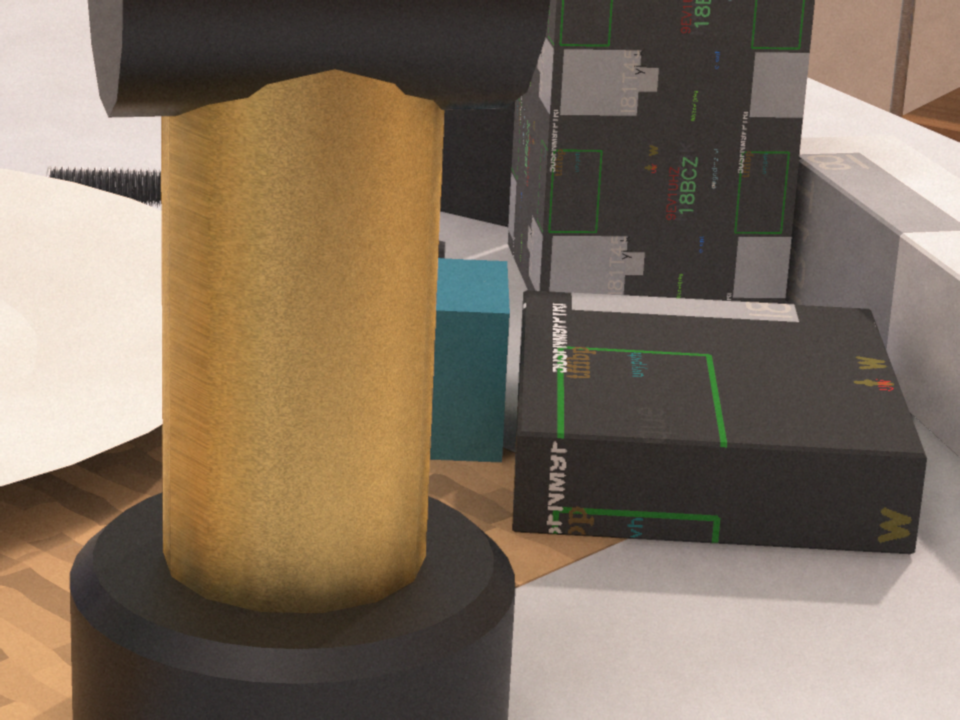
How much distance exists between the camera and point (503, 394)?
0.518 metres

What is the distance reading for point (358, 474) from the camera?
37.1cm

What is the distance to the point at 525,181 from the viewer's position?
2.097 feet

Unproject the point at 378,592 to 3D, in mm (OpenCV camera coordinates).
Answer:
(-17, 39, 381)

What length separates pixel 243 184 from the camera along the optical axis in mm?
351

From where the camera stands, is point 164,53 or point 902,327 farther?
point 902,327

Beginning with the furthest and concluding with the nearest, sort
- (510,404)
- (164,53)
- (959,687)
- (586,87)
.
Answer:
(586,87) → (510,404) → (959,687) → (164,53)

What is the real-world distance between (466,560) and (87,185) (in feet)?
1.003

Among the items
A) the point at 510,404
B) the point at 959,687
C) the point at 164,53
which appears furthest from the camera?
the point at 510,404

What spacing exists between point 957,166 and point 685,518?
330 millimetres

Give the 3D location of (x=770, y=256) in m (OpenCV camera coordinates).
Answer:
(0.079, -0.028, 0.621)

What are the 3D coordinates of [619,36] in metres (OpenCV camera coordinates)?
(0.036, -0.084, 0.593)

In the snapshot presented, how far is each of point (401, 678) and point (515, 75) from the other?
0.098 meters

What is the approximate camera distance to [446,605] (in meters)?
0.381

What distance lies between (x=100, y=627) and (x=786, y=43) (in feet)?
0.966

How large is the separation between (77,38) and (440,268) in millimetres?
396

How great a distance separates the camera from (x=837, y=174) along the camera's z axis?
0.611 meters

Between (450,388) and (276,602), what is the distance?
0.149 metres

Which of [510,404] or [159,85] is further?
[510,404]

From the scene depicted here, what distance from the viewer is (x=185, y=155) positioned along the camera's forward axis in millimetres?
356

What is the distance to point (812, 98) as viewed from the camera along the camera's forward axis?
0.855 metres

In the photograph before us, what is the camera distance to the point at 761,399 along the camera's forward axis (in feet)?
1.655
